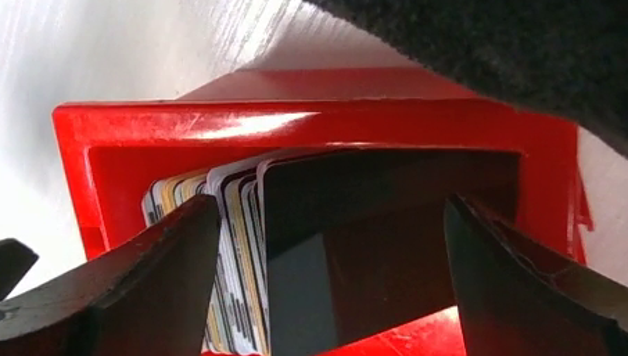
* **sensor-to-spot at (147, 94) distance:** 23 centimeters
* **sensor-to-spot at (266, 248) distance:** 15 centimeters
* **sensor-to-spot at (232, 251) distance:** 16 centimeters
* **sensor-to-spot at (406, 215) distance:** 16 centimeters
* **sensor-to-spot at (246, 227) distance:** 15 centimeters
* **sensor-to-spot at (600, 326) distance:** 7 centimeters
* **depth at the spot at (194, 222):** 12 centimeters
